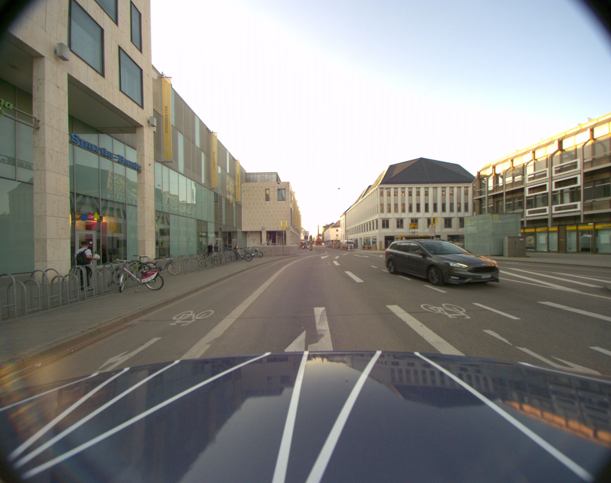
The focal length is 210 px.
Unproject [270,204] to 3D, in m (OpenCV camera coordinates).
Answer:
(-7.27, -7.94, 43.59)

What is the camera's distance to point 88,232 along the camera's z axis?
13.4 meters

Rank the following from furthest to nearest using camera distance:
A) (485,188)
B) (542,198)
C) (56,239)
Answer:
1. (485,188)
2. (542,198)
3. (56,239)

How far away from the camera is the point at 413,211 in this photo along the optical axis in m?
43.5

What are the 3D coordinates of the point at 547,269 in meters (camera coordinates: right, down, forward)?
(12.74, 1.37, 11.35)

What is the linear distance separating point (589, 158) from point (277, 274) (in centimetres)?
3212

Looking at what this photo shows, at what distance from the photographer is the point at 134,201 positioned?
16879mm

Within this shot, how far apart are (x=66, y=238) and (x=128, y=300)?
6077mm

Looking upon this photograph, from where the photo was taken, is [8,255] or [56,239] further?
[8,255]

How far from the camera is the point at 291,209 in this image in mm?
44069

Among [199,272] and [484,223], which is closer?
[199,272]

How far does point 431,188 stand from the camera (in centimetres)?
4320

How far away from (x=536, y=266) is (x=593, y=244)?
15.8 metres

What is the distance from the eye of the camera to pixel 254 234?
154 feet

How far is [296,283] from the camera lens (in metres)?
8.77

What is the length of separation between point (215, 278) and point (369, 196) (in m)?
47.1

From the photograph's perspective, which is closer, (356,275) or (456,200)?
(356,275)

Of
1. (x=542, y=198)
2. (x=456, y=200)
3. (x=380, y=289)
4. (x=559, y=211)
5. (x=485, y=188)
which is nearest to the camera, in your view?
(x=380, y=289)

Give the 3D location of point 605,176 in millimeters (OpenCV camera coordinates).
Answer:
(27489, -6140, 19706)

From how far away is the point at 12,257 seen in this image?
9.97 metres

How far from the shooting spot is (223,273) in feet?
38.0

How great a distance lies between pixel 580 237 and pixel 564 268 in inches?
762

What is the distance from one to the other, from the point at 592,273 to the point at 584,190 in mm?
24805
